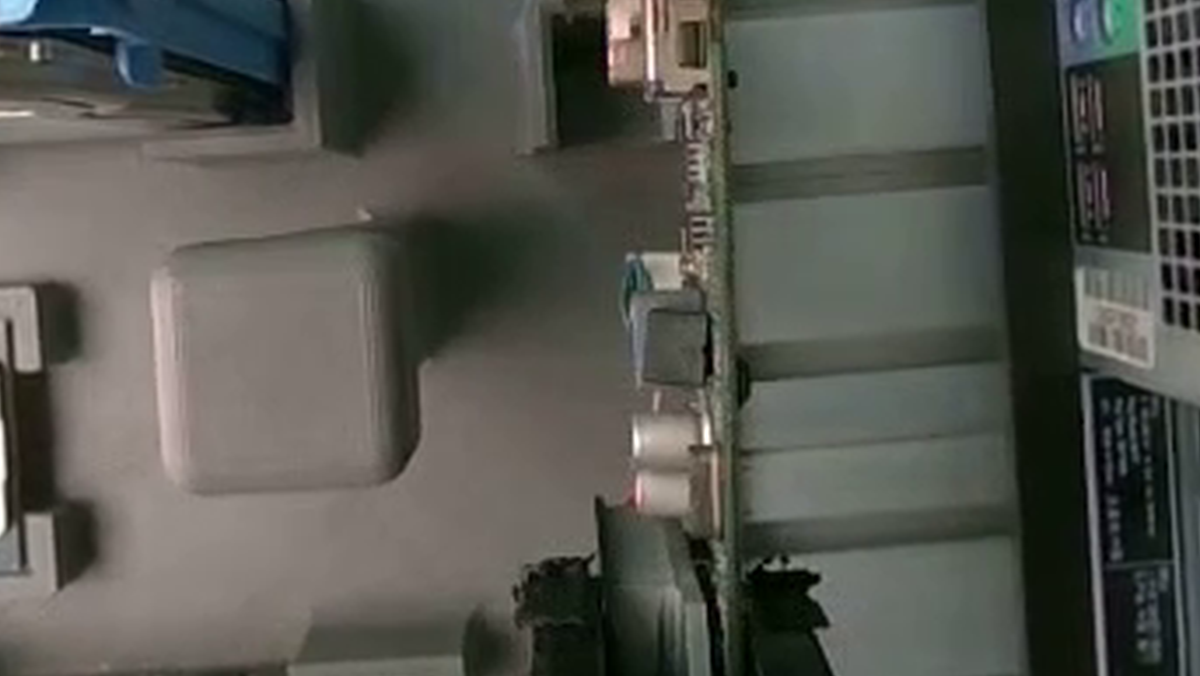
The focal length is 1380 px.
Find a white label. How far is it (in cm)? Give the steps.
Location: (1110, 295)
Edge pixels: (1116, 271), (1116, 359)
Size in pixels = 359 - 271 = 88 px
True size: about 1.8 cm
Distance = focal length * true size / size in pixels = 1380 * 1.8 / 88 = 28.2 cm
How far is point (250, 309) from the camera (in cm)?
15.8
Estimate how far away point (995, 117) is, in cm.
28.7
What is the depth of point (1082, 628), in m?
0.292
